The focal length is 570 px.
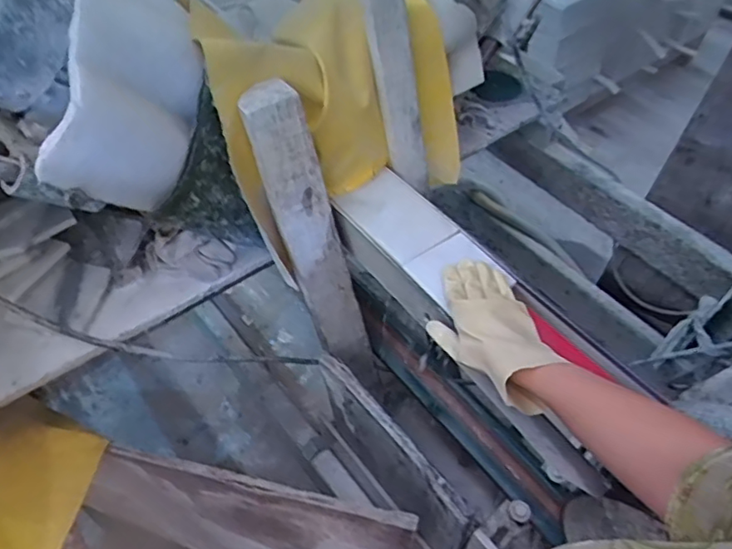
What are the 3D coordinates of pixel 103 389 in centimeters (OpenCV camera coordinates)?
(-66.7, 29.2, 143.3)

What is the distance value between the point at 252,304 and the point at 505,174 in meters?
0.955

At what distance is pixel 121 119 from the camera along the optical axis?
528 mm

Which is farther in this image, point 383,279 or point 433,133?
point 433,133

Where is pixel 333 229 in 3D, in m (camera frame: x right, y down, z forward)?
(-0.044, -0.059, 0.750)

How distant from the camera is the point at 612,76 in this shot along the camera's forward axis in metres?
2.272

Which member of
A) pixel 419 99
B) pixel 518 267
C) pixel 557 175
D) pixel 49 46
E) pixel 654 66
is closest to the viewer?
pixel 49 46

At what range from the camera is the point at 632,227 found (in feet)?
4.101

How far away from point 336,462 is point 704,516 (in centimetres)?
87.6

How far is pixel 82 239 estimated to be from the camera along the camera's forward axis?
2.606ft

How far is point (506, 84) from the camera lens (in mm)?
1091

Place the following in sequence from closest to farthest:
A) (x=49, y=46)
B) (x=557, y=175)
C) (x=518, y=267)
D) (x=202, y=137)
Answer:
(x=49, y=46) < (x=202, y=137) < (x=557, y=175) < (x=518, y=267)

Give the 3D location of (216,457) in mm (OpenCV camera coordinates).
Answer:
(-353, 431, 1338)

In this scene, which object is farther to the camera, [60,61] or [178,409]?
[178,409]

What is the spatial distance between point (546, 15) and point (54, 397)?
1.663m

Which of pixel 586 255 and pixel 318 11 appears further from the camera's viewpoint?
pixel 586 255

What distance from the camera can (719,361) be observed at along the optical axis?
1036mm

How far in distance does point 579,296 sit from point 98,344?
1.209 m

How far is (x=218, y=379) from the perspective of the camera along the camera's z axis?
147.9 cm

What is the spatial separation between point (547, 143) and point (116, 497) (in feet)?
3.631

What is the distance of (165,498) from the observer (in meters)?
0.811

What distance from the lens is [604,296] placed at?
4.911 ft

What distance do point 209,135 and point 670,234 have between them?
3.378 feet
